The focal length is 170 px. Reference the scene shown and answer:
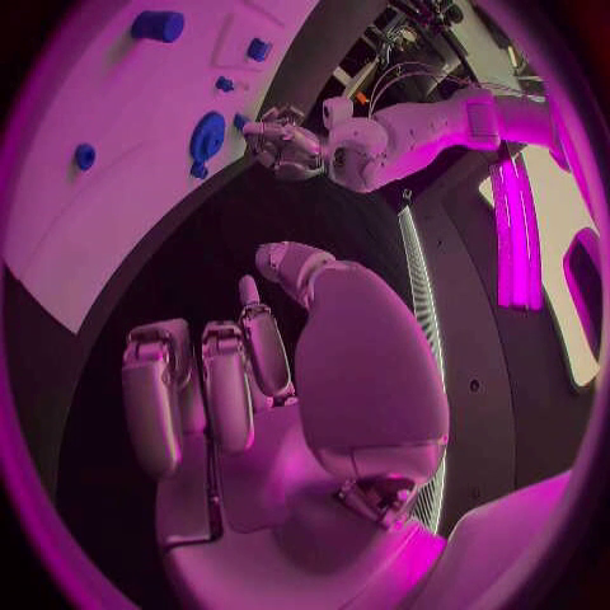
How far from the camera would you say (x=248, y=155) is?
14.24 inches

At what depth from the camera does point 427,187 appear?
1999mm

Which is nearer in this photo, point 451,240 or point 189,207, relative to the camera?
point 189,207

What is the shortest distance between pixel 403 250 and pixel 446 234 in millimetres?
596

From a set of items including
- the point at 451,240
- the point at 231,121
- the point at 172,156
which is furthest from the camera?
the point at 451,240

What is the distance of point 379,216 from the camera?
5.983 ft

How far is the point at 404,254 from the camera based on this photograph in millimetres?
1954

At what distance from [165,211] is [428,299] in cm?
193.5

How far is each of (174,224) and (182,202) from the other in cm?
3.6

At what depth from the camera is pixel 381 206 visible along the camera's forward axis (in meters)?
2.040

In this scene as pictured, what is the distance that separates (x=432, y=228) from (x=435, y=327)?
1.127 m

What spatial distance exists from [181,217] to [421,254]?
2.257 metres

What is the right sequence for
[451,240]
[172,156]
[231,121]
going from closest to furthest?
[172,156], [231,121], [451,240]

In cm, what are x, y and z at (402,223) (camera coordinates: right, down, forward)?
(156.7, -102.1, 226.5)

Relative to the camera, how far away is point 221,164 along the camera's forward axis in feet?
0.868

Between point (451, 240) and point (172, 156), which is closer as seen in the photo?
point (172, 156)

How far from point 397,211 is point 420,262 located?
1.148m

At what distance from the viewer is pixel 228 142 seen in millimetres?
235

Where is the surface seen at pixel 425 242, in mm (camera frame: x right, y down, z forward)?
(1536, -628, 1740)

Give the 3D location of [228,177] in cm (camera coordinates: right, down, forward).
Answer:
(-17.2, -24.4, 34.4)

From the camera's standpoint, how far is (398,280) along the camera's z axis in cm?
155.5

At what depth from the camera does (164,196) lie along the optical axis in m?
0.170

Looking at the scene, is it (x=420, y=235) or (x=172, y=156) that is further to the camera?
(x=420, y=235)
